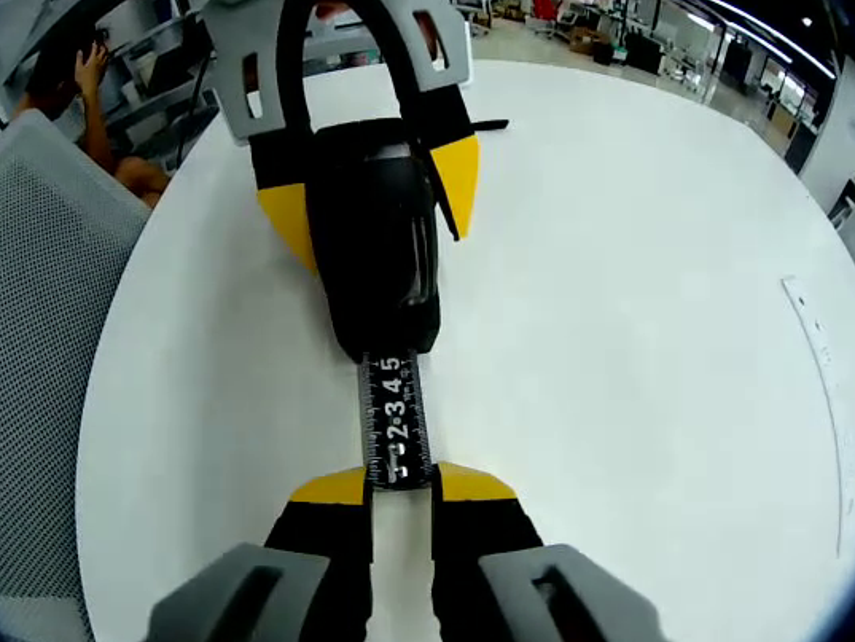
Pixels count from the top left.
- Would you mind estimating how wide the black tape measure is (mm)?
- Looks like 23 millimeters.
